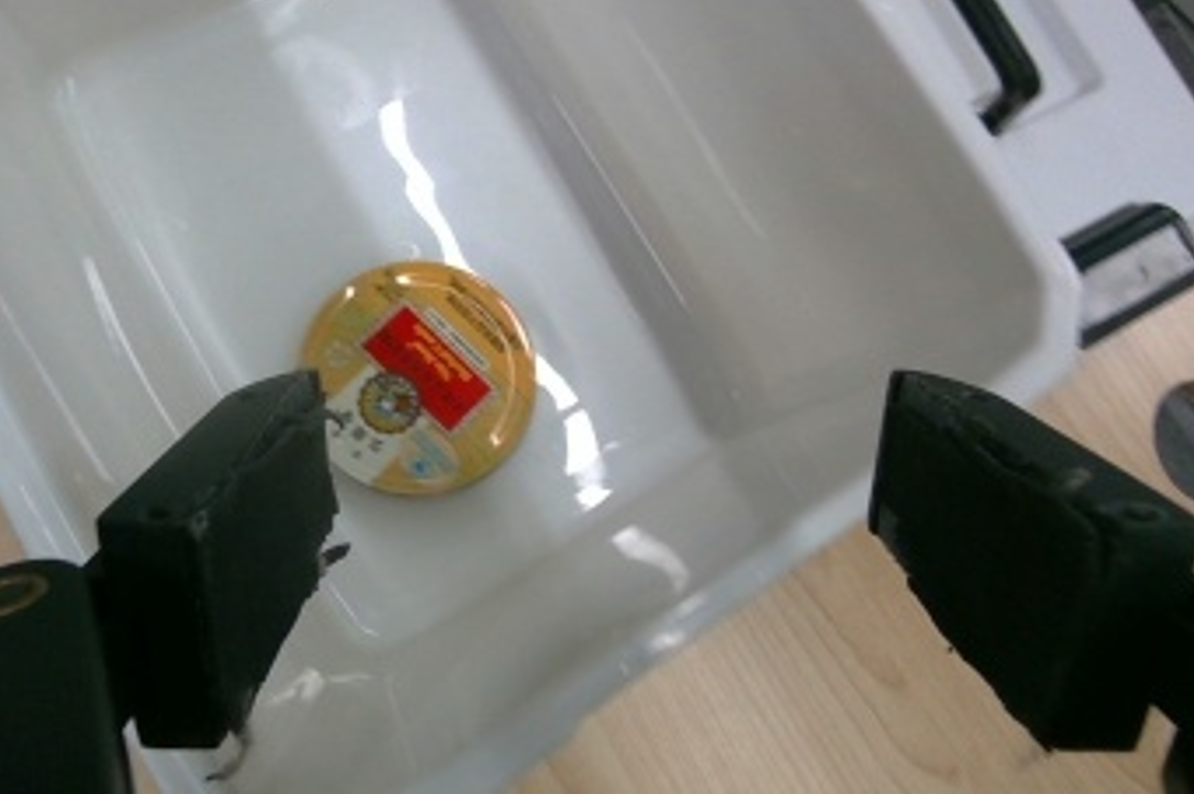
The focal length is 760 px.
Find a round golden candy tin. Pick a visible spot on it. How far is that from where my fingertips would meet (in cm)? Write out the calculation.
Where the fingertips would meet: pixel (601, 418), depth ≈ 11.2 cm
Round golden candy tin: pixel (414, 348), depth ≈ 22.2 cm
Forward = object depth − fingertip depth = 22.2 − 11.2 = 11.0 cm
Right of the fingertips ≈ -4.6 cm
Down from the fingertips ≈ -1.4 cm
Distance = √(forward² + right² + down²) = √(11.0² + (-4.6)² + (-1.4)²) = 12.0 cm
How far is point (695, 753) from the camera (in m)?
0.24
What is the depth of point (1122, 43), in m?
0.29
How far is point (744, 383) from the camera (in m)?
0.25
